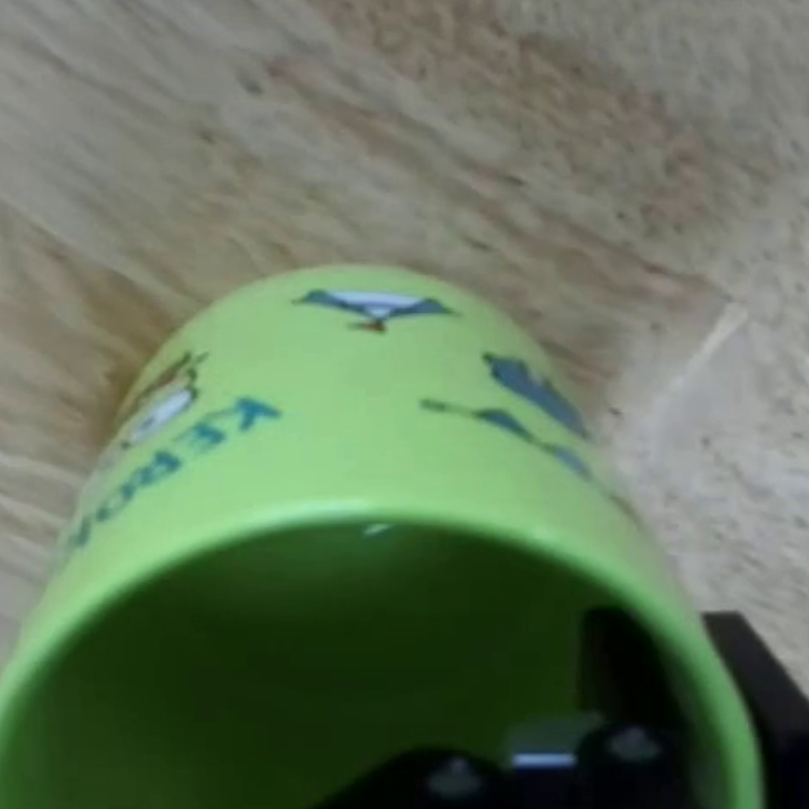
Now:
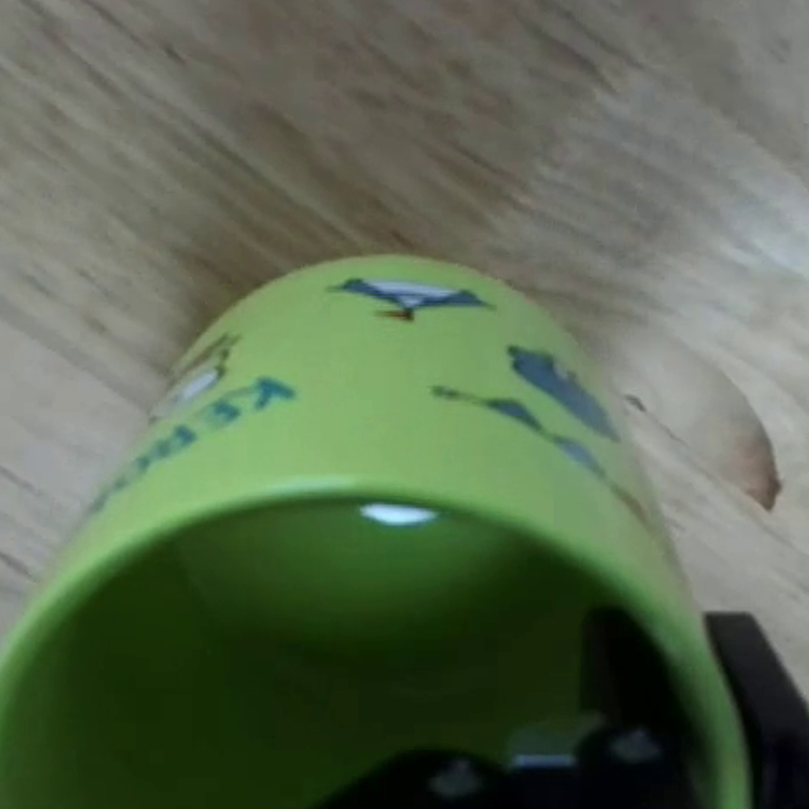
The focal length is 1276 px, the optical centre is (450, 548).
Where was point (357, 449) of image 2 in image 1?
moved
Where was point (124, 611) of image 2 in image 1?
moved
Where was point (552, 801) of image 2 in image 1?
on the gripper
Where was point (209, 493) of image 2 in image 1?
moved
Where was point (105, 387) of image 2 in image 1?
out of view
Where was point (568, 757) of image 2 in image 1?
on the gripper
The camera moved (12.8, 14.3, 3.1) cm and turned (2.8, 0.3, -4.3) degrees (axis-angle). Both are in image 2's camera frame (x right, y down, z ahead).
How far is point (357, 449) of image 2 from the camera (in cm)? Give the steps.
Match in image 1: it moved, so can't triangulate
Depth by eye: about 12.9 cm
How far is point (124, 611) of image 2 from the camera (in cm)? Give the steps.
Match in image 1: it moved, so can't triangulate
Depth by eye: about 19.1 cm
